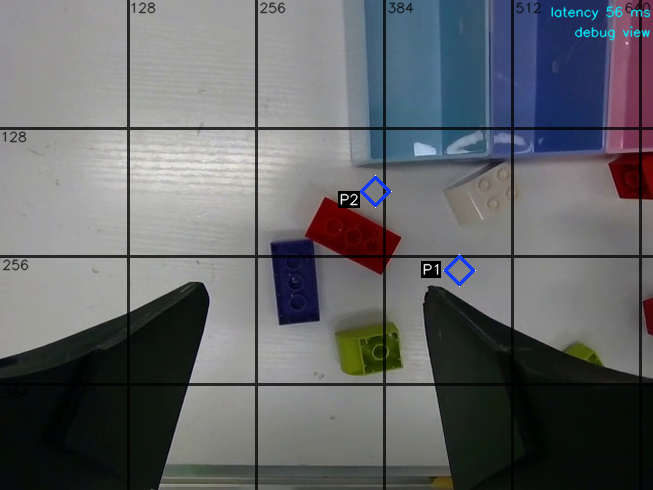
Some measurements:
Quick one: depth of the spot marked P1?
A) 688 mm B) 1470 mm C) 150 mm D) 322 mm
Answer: D)
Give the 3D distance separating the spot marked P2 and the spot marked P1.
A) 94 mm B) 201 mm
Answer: A)
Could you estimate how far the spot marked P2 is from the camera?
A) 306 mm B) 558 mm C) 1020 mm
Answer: A)
